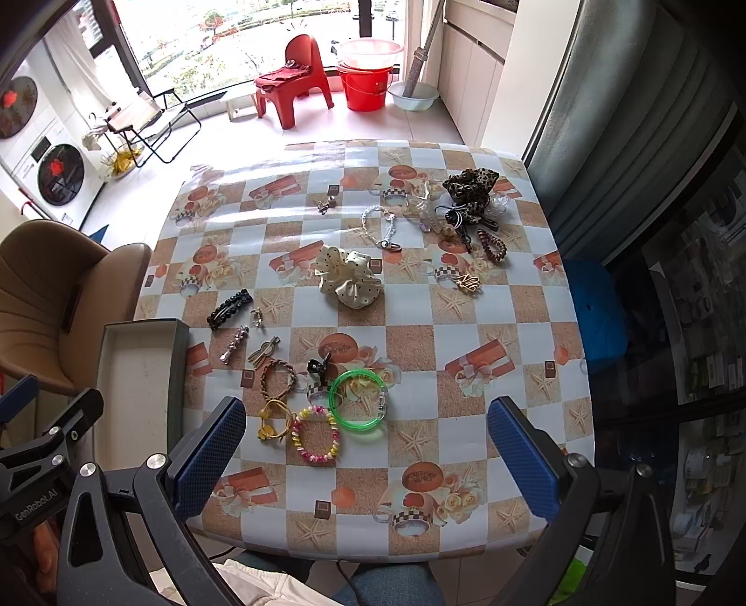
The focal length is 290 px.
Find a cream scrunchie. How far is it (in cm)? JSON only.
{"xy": [345, 274], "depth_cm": 39.4}
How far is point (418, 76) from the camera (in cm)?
127.8
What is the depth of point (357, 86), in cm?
128.1
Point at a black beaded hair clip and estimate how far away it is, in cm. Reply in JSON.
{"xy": [242, 297], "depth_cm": 41.4}
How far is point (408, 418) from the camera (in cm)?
35.0
